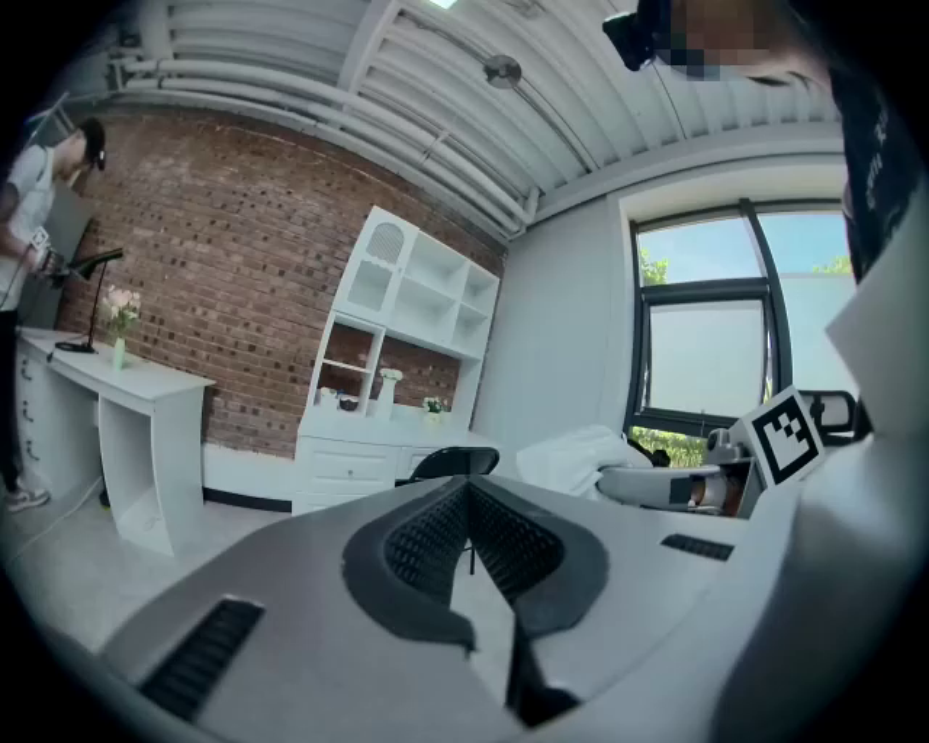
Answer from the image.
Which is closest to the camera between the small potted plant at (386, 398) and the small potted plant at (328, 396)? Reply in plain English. Closer: the small potted plant at (328, 396)
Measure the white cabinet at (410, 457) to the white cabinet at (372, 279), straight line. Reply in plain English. Roughly 92.2 cm.
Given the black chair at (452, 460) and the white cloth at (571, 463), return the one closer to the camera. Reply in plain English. The white cloth is closest.
